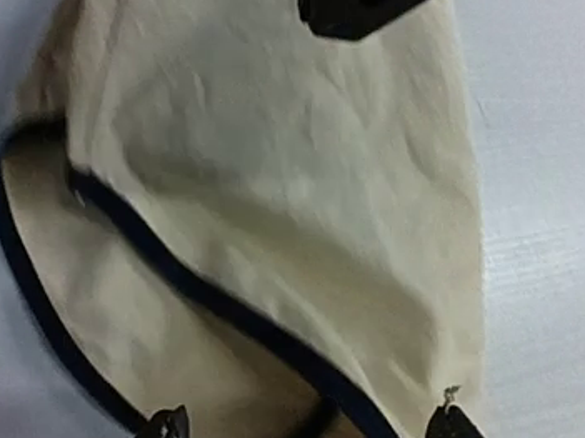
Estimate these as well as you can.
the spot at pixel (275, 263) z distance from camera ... 17.8 centimeters
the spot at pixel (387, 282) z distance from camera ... 17.4 centimeters
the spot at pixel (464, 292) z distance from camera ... 18.5 centimeters
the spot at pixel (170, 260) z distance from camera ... 17.6 centimeters
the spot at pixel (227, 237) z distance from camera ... 18.1 centimeters
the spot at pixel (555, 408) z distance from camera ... 19.6 centimeters
